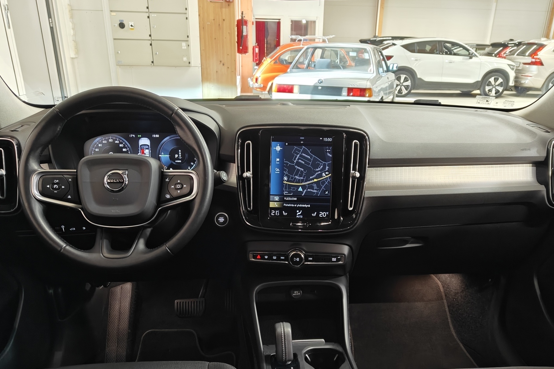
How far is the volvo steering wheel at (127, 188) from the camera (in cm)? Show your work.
Edges: (18, 176), (213, 176)
Actual span ≈ 38.7 cm
Span in pixels = 213 - 18 = 195 px
Focal length ≈ 450 px
Depth = focal length * actual span / span in pixels = 450 * 38.7 / 195 = 89.3 cm
